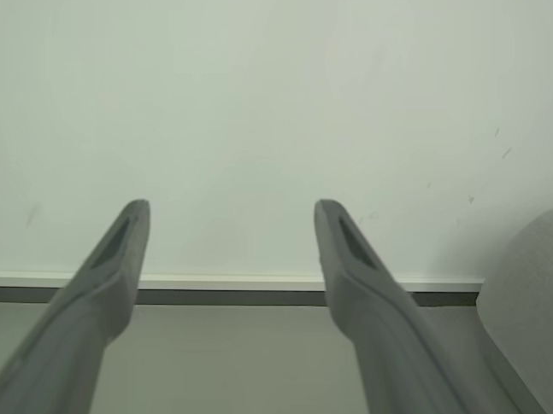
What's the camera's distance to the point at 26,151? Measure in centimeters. 58.4 cm
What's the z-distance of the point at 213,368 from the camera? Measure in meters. 0.678 m
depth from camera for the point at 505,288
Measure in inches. 26.0 in
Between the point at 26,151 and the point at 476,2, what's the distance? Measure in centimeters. 68.5 cm
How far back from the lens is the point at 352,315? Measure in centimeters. 9.6 cm
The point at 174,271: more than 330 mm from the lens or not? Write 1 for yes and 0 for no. 1
